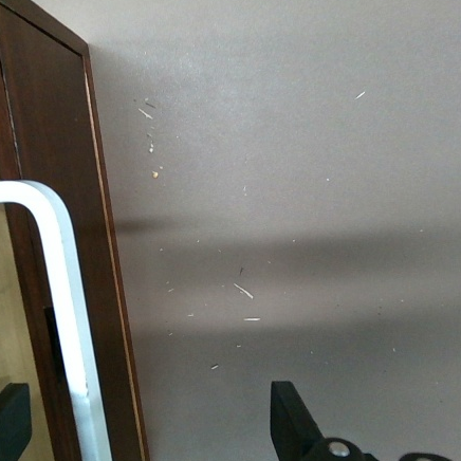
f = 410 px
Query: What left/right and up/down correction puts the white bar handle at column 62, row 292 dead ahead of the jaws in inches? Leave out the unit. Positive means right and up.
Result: -1.2, +1.8
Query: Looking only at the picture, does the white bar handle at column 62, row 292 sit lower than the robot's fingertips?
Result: no
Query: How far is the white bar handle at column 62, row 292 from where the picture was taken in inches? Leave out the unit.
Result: 5.7
